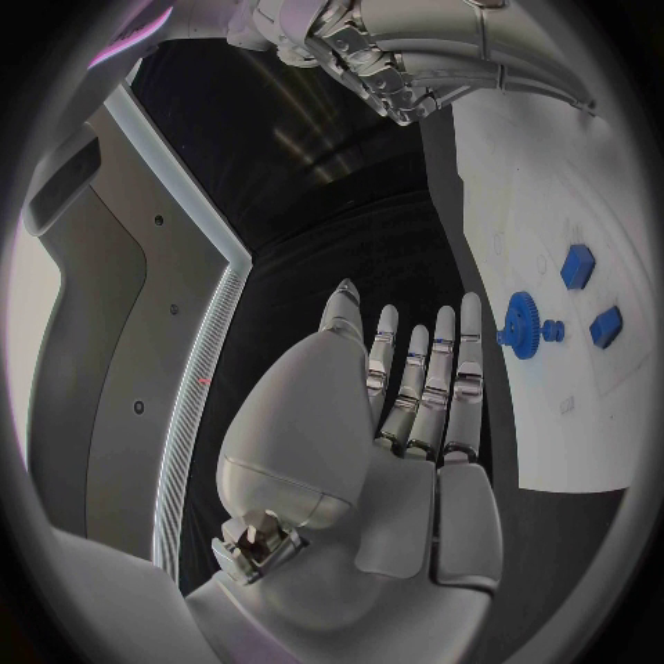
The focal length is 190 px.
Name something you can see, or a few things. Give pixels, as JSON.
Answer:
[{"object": "gear", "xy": [523, 325]}]

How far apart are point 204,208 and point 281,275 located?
107.6 cm

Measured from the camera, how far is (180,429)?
1227 mm

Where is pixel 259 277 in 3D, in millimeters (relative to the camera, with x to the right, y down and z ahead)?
(-673, -411, 1627)

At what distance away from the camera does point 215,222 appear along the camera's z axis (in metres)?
1.550

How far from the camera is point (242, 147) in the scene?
1015mm

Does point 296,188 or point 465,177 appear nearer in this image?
point 465,177

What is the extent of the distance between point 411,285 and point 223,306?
5.436ft

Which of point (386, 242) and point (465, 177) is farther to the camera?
point (386, 242)

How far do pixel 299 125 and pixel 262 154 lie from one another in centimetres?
35.8

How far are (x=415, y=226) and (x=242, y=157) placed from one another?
1.276 meters

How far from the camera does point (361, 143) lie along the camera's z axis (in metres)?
0.835

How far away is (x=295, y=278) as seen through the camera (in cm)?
122.0

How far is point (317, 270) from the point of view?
3.646 ft

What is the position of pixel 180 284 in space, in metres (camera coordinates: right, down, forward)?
(-1.348, -0.348, 1.331)

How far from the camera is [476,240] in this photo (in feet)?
0.755

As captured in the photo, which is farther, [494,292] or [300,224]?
[300,224]

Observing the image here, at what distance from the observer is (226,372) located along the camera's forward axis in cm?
134.8
